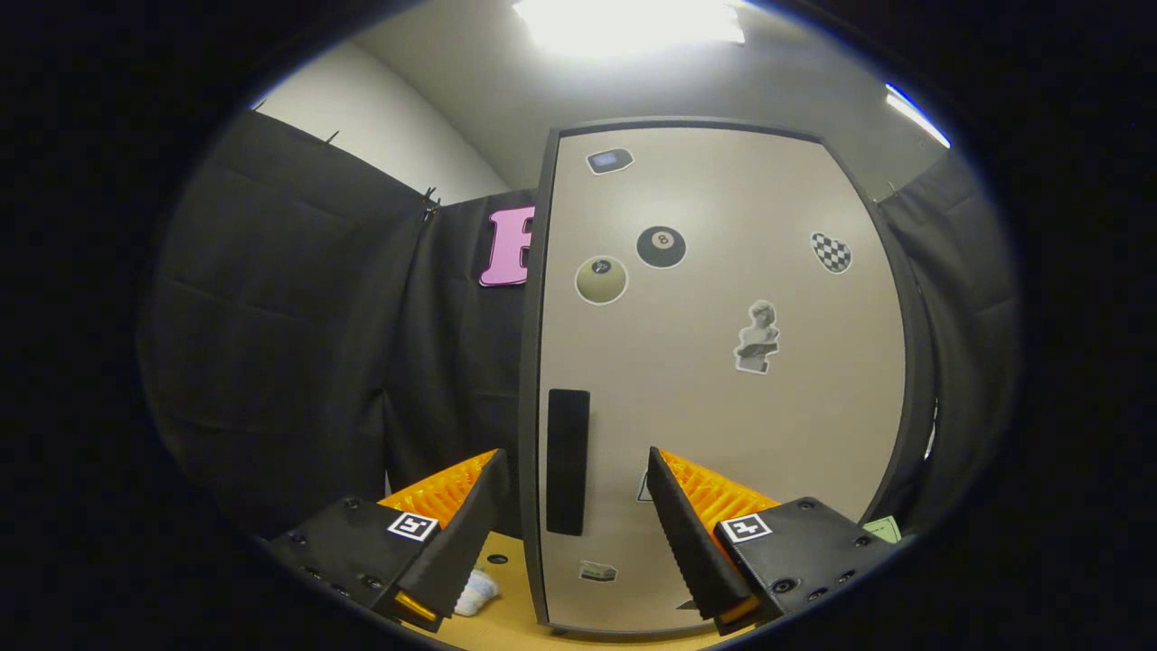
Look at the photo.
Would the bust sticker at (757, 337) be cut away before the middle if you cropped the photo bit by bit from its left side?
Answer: no
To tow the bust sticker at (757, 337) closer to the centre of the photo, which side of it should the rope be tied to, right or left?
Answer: left
